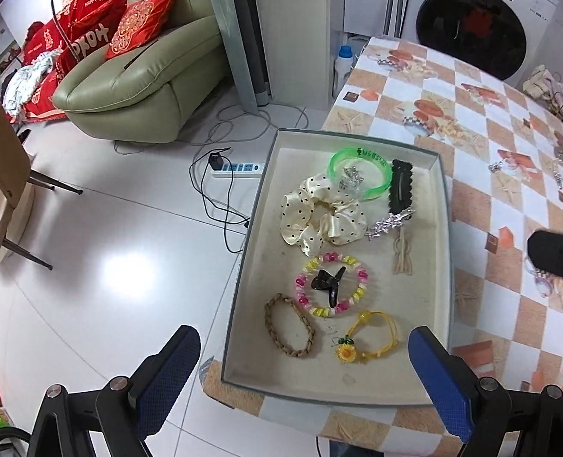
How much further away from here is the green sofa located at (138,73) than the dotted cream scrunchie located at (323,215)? 15.1 inches, approximately.
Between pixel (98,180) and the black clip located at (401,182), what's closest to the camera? the black clip located at (401,182)
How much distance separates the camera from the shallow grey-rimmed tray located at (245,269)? It's roughly 10.2 inches from the lens.
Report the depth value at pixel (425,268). Approximately 10.1 inches.
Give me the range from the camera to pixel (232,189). I'd estimate 39.6 inches.
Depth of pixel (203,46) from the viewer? The depth is 29.1 inches.
